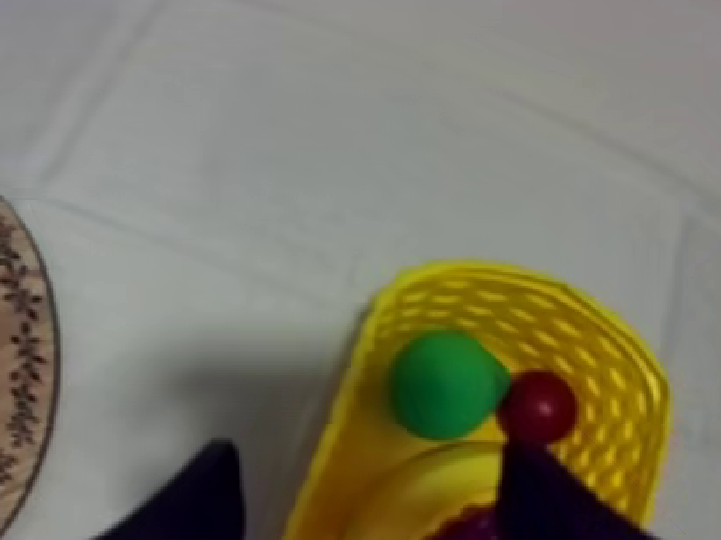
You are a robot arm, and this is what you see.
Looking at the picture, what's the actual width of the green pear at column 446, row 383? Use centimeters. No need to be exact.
About 6 centimeters across.
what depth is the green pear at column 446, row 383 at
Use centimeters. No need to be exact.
It's roughly 37 centimeters from the lens.
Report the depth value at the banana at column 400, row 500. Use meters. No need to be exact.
Its depth is about 0.39 meters.
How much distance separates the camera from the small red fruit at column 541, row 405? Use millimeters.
Depth: 394 millimeters.
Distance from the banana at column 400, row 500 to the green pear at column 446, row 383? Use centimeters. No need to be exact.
Looks like 8 centimeters.
